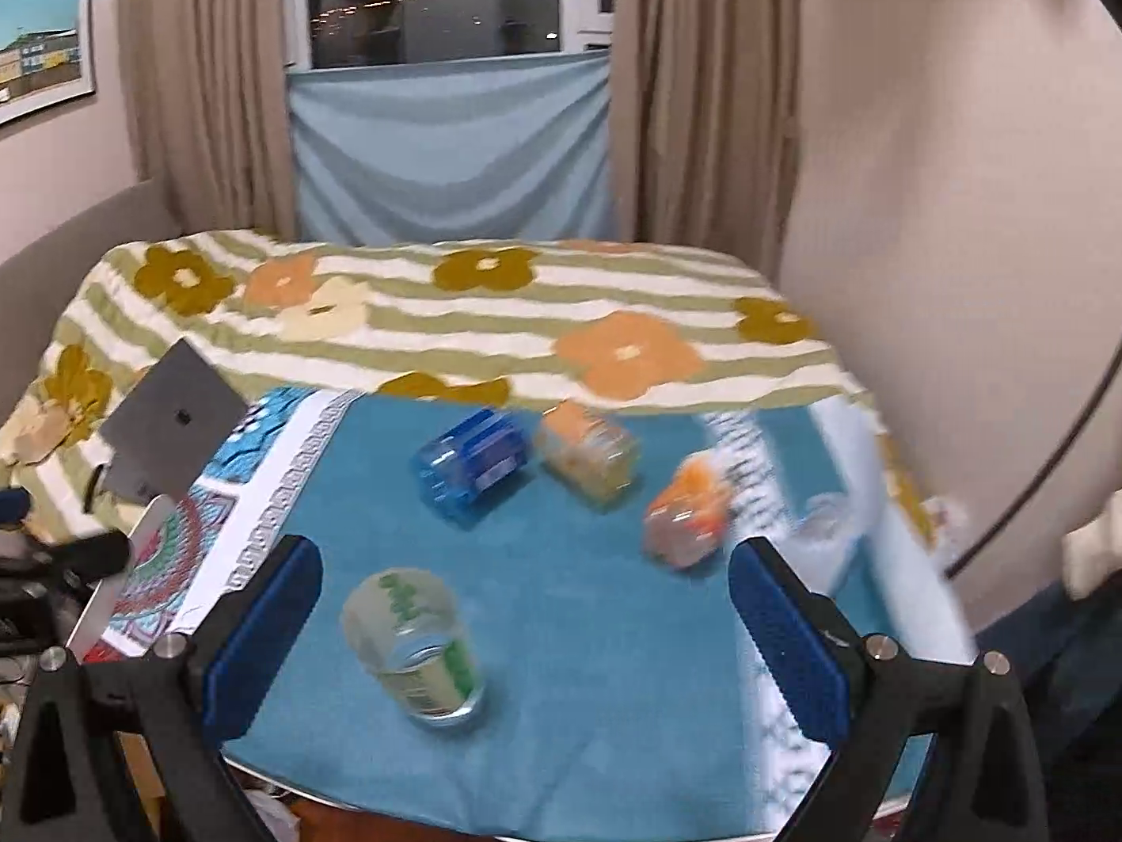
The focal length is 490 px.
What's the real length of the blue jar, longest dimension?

9.9 centimeters

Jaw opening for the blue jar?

5.9 centimeters

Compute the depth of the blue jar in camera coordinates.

38.7 centimeters

